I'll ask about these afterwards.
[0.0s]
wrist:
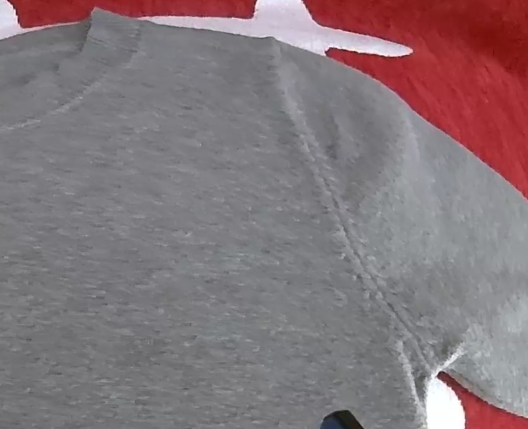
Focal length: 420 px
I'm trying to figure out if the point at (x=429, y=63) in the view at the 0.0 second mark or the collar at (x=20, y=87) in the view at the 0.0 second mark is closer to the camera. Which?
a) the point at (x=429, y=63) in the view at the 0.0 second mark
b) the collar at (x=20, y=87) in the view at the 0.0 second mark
b
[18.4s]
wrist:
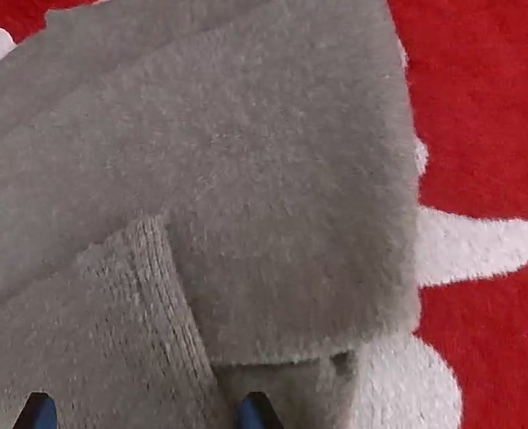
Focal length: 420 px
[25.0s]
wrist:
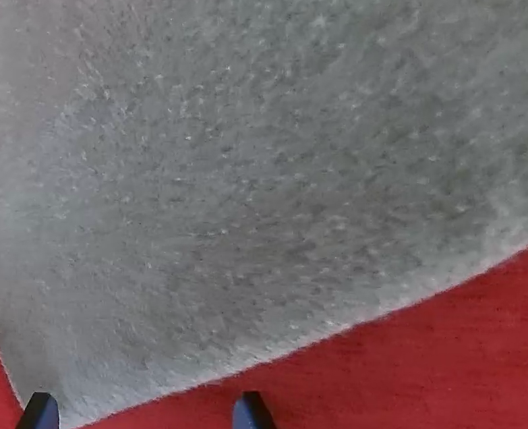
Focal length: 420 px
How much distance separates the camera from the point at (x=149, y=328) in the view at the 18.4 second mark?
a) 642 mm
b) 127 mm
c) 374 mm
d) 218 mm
b
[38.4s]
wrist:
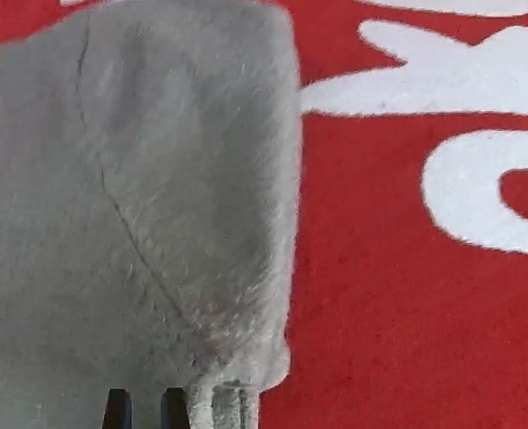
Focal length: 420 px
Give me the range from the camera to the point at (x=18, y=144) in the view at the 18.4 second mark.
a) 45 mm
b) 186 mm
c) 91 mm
b
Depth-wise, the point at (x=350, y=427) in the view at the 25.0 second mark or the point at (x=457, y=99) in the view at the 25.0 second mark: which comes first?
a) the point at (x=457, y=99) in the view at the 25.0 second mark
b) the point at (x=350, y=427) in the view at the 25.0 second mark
a
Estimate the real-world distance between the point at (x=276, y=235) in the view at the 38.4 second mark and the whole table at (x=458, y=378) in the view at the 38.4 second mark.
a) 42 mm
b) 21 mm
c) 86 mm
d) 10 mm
c
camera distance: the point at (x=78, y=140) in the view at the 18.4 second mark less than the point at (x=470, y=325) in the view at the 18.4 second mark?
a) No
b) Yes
a
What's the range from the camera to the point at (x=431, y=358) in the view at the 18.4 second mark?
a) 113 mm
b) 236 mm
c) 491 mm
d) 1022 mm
a
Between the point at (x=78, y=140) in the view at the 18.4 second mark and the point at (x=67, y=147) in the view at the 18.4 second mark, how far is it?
6 mm.
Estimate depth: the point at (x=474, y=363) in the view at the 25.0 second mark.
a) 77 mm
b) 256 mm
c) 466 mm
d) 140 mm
a
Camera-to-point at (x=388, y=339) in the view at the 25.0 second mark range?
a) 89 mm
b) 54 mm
a
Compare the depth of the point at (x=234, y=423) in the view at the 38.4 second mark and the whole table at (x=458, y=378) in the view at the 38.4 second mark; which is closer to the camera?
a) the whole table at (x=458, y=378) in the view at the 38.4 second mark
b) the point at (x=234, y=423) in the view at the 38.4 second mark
b
